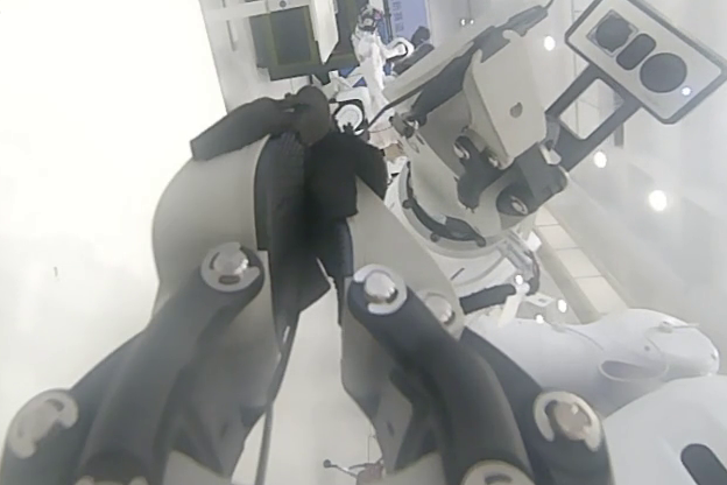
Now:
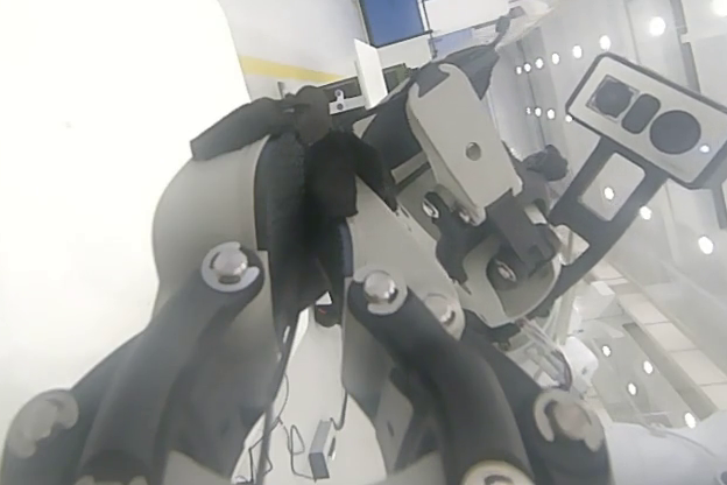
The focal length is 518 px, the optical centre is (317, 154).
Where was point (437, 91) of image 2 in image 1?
moved
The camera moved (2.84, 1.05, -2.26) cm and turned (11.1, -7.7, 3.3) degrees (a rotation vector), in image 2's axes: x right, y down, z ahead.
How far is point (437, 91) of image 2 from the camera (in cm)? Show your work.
Match in image 1: it moved, so can't triangulate
Depth by eye ≈ 18.1 cm
